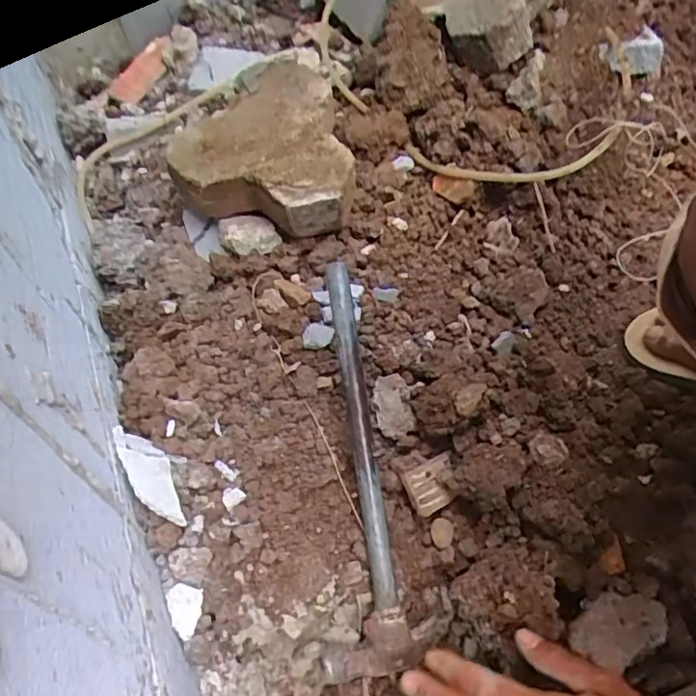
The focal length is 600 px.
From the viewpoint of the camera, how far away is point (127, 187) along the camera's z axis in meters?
0.78

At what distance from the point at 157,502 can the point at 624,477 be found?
39.2cm

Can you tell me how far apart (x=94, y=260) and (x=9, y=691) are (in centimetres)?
53.7

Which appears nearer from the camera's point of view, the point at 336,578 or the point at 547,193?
the point at 336,578

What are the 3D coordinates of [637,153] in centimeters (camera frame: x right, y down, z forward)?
(37.3, -25.0, 77.2)

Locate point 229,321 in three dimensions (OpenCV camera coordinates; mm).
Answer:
(-115, -26, 585)

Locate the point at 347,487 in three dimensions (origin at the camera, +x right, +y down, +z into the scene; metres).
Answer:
(0.000, 0.121, 0.521)

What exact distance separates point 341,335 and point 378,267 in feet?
0.52

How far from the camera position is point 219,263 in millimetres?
632

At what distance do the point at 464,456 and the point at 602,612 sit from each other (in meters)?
0.16

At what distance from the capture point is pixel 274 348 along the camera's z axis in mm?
564

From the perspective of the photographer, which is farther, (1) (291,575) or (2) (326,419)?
(2) (326,419)

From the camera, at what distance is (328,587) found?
48.8cm

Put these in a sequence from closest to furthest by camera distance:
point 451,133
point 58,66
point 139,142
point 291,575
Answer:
point 291,575 → point 451,133 → point 139,142 → point 58,66

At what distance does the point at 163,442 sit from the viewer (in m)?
0.48

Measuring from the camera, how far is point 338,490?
511 millimetres

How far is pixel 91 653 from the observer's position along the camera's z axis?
0.28 metres

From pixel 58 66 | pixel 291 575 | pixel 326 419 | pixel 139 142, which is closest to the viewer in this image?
pixel 291 575

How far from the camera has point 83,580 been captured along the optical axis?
30.7 cm

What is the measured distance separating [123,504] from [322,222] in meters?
0.34

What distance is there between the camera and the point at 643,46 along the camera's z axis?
749 mm

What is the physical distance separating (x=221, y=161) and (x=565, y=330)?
1.332 feet

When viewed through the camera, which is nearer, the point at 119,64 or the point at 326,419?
the point at 326,419
